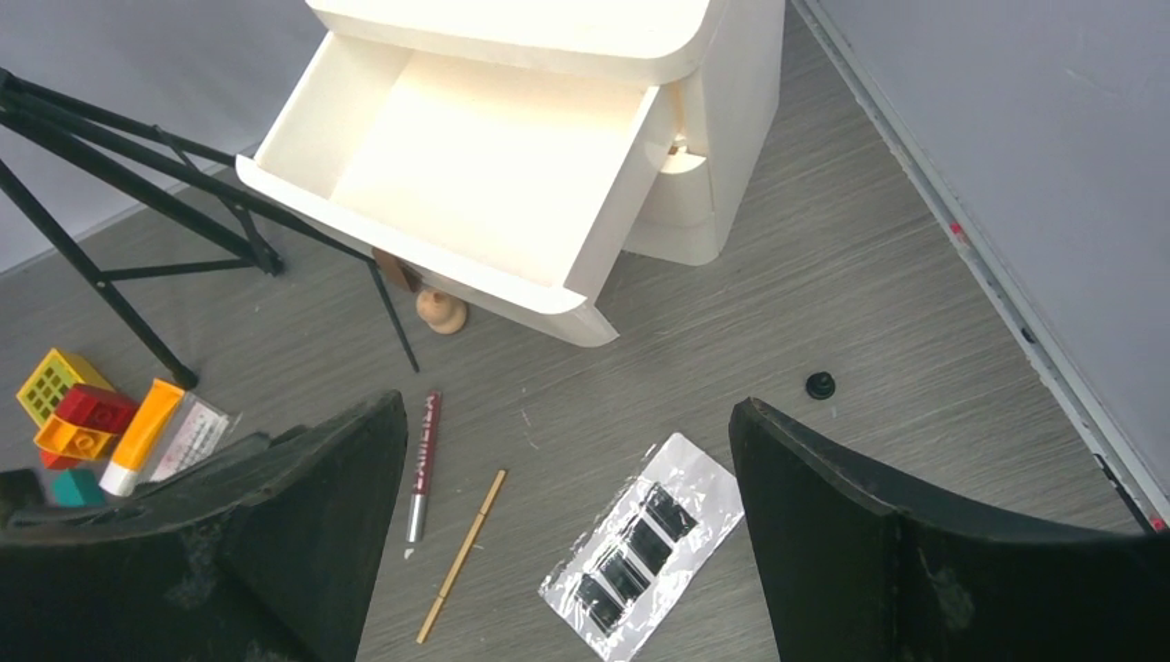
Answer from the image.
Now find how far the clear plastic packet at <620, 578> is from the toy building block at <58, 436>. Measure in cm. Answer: 56.9
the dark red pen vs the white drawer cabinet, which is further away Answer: dark red pen
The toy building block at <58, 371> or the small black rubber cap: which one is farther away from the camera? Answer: toy building block
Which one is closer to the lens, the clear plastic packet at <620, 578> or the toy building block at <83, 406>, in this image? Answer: clear plastic packet
